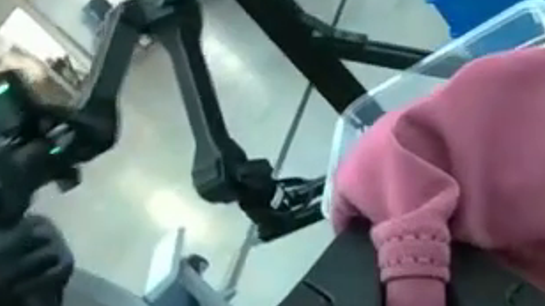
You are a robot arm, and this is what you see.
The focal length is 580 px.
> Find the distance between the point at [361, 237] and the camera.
About 9.0 cm.
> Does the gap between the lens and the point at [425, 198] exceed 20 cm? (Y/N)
N.
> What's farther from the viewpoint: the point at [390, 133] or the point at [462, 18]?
The point at [462, 18], I'd say.
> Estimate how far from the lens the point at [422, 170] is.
It's roughly 8.9 cm from the lens.
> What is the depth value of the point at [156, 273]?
About 150.9 cm.
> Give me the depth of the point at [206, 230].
Close to 320.4 cm.
